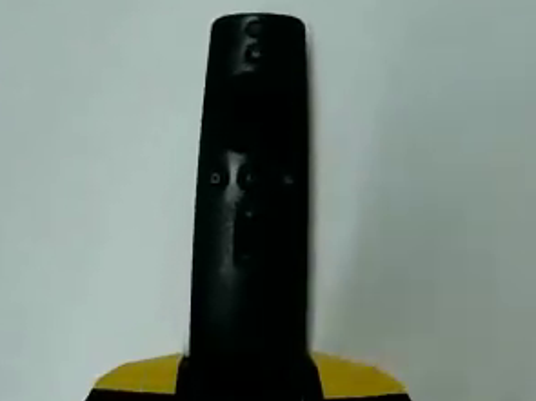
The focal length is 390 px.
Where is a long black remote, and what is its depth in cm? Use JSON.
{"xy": [248, 360], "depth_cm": 10.5}
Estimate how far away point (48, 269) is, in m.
0.137
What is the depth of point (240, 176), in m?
0.120
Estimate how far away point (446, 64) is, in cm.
15.1
